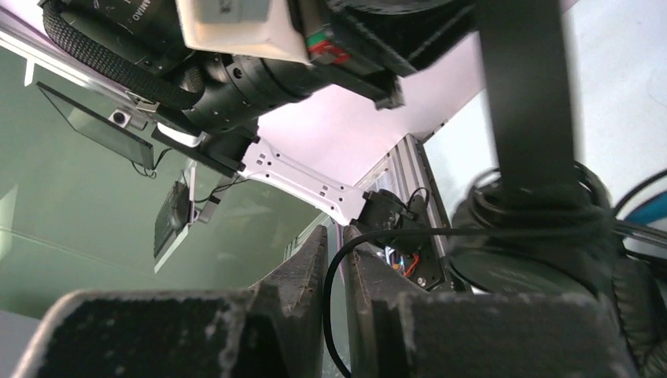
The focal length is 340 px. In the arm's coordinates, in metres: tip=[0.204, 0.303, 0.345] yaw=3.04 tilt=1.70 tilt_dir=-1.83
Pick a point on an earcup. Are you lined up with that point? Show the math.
Earcup: pixel (640, 303)
Going straight down, the gripper lands: below the image
Offset right in the image ≈ 0.046 m
Offset up in the image ≈ 0.033 m
Image right, in the arm's axes = (cos(yaw), sin(yaw)) = (cos(3.04), sin(3.04)) = (-0.995, 0.101)
Image up, in the arm's axes = (-sin(yaw), cos(yaw)) = (-0.101, -0.995)
Move = offset right × image right + offset up × image up = 0.046 × (-0.995, 0.101) + 0.033 × (-0.101, -0.995) = (-0.049, -0.028) m
Goal = tip + move = (0.204, 0.303) + (-0.049, -0.028) = (0.155, 0.275) m
Distance to move = √((-0.049)² + (-0.028)²) = 0.056 m
Lined up (within 0.02 m)? 0.056 ≥ 0.02, so no
